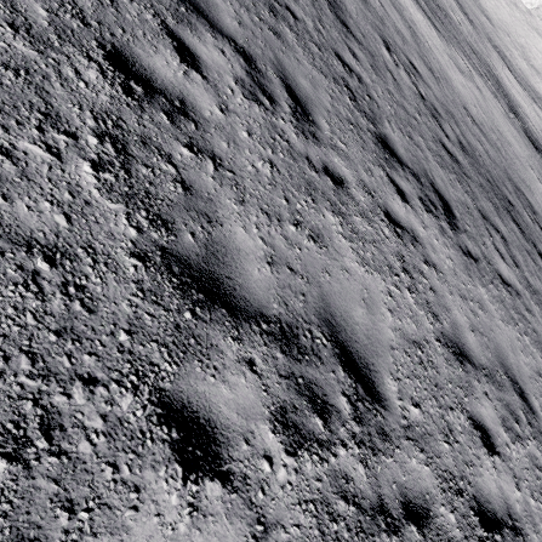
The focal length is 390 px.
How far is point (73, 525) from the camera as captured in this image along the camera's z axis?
71.0 inches

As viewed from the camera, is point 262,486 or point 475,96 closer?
point 262,486

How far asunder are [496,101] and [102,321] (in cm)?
2936

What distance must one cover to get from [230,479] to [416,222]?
5.55 m

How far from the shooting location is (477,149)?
13.4 m

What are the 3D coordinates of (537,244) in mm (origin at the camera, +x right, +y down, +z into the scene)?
(8808, -838, 12656)

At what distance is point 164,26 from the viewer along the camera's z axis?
452 cm

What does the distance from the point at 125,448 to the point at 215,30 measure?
5.14 meters

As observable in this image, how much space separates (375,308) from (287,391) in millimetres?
1895

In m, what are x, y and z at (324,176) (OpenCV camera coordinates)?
(0.73, -1.25, 5.32)

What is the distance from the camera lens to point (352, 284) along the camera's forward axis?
4475 millimetres

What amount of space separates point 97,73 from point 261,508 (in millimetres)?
3658

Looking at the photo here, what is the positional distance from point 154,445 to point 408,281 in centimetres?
422

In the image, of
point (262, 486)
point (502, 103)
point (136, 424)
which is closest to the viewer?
point (136, 424)

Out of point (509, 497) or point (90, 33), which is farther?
point (509, 497)

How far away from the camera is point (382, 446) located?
3.48m

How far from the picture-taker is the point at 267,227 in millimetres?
3972

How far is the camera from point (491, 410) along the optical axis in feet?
17.0

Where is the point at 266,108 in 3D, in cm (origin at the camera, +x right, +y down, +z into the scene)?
(-6, -207, 518)

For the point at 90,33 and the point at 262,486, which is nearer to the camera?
the point at 262,486

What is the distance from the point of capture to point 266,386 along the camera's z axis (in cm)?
297

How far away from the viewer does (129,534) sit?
192cm

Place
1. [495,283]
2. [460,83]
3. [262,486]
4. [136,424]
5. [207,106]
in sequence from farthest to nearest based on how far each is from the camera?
[460,83] → [495,283] → [207,106] → [262,486] → [136,424]
